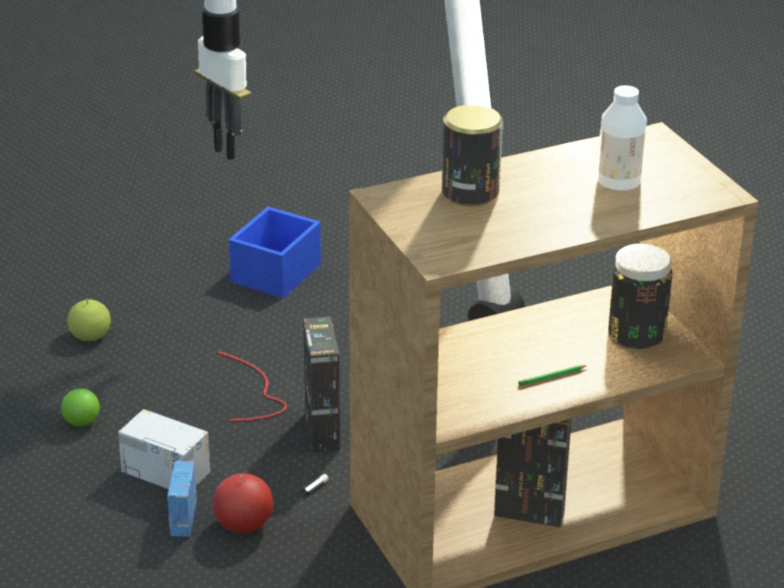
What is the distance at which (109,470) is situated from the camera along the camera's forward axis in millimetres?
2731

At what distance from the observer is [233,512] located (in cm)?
257.0

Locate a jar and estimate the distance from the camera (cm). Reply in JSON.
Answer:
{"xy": [640, 296], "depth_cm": 248.2}

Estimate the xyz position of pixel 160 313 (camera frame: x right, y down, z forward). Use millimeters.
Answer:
(-382, 32, 3080)

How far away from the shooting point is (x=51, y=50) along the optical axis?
3911 millimetres

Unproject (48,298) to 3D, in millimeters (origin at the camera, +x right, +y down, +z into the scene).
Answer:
(-574, 7, 3116)

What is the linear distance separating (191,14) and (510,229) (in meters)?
1.93

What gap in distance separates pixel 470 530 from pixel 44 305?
0.91 m

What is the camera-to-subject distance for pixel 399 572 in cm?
253.8

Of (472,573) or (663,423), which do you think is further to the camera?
(663,423)

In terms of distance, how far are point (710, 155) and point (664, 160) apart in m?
1.12

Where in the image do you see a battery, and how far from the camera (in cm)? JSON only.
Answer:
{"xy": [315, 485], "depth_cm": 269.3}

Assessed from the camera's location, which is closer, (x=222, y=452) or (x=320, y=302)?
(x=222, y=452)

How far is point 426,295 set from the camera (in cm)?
222.4

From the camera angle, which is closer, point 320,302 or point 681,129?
point 320,302

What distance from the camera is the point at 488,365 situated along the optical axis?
98.38 inches

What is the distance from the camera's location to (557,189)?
7.861ft

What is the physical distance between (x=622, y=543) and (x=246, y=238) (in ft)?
2.98

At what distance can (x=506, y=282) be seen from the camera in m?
2.72
